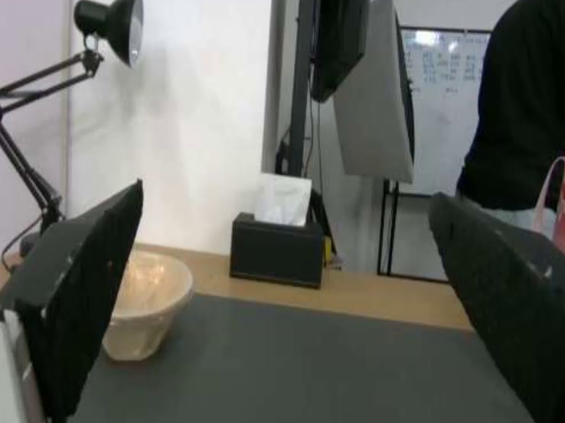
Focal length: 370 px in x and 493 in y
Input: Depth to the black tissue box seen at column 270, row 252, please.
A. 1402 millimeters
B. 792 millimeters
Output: B
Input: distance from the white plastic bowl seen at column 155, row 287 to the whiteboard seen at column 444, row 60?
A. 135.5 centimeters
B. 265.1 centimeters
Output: B
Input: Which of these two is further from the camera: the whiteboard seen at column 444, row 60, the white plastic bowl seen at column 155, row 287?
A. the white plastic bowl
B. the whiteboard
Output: B
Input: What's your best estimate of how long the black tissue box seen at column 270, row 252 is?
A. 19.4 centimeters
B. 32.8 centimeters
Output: A
